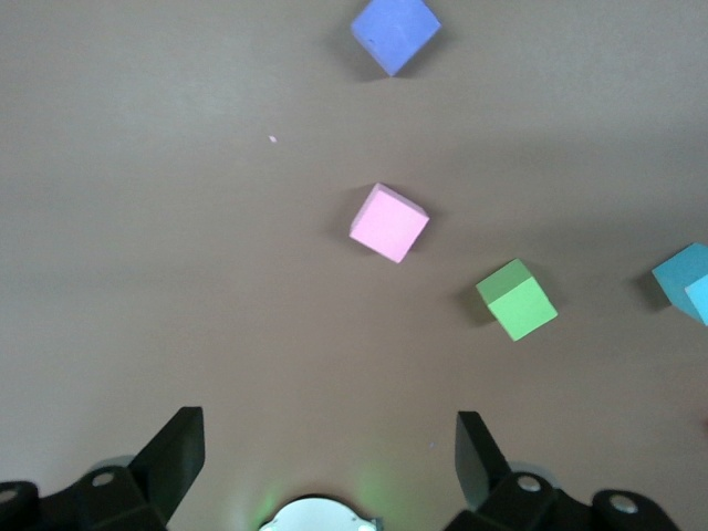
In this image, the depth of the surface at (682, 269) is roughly 51cm.
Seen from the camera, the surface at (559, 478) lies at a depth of 66cm.
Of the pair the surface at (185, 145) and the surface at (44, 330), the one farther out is the surface at (44, 330).
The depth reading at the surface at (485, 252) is 53cm.
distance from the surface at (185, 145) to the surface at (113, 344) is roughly 30cm
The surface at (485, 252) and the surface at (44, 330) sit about 60cm from each other.
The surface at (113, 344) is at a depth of 59cm.
